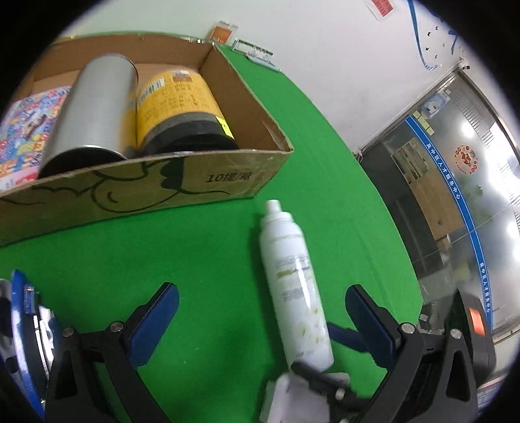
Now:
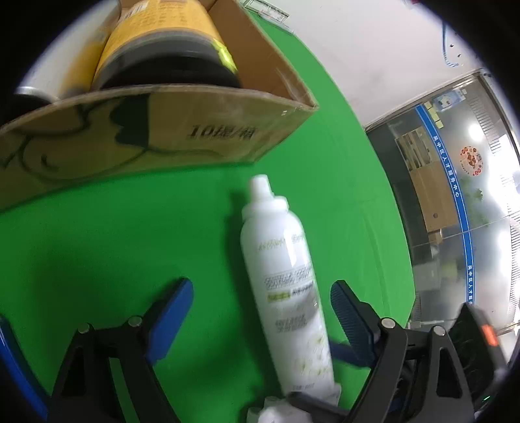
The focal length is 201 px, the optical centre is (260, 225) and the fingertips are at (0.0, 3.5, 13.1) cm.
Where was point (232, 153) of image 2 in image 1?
[236, 191]
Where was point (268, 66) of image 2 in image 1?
[256, 119]
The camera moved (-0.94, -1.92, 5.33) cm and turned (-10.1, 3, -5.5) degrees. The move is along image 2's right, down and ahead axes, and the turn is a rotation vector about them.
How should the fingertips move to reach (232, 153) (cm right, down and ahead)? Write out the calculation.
Match in image 1: (236, 191)
Lens distortion: small
Corrected for the turn = (236, 191) rotated by (10.1, -3, 5.5) degrees = (229, 150)
Parallax in x = 229 − 232 = -3 px, too small to triangulate
Depth by eye ≈ 14.4 cm
Right of the camera ≈ -2.2 cm
Down from the camera ≈ -5.4 cm
Offset = (right, down, depth) − fingertips = (-2.2, -5.4, 14.4) − (0.0, 3.5, 13.1) = (-2.2, -8.9, 1.3) cm
Is that point where the fingertips would close? no
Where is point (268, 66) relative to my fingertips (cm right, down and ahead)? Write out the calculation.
Match in image 1: (256, 119)
Lens distortion: too large to triangulate
Depth by eye ≈ 15.4 cm
Right of the camera ≈ 0.7 cm
Down from the camera ≈ -15.8 cm
Offset = (right, down, depth) − fingertips = (0.7, -15.8, 15.4) − (0.0, 3.5, 13.1) = (0.7, -19.3, 2.3) cm
Is that point where the fingertips would close? no
